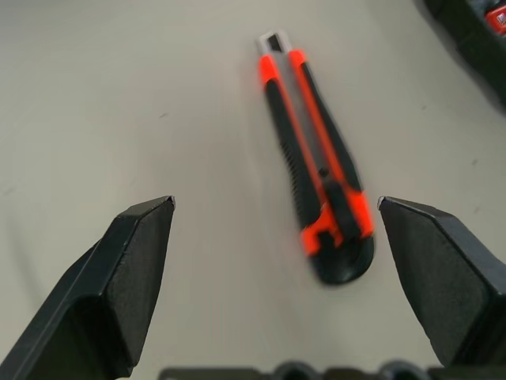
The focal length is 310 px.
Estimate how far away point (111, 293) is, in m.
0.060
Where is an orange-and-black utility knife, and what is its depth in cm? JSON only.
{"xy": [330, 202], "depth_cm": 16.3}
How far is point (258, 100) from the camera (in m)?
0.191
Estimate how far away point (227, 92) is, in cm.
19.1
